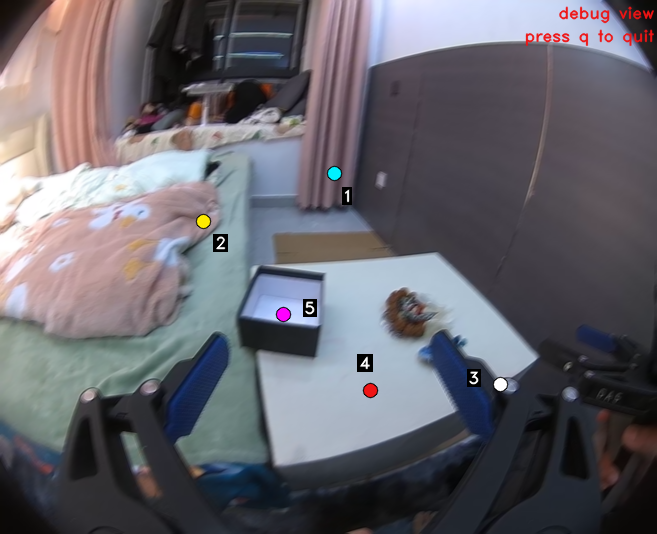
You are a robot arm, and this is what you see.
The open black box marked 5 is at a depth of 384 millimetres.
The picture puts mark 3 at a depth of 62 millimetres.
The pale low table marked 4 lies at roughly 286 millimetres from the camera.
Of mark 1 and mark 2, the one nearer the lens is mark 2.
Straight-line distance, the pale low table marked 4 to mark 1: 1707 millimetres.
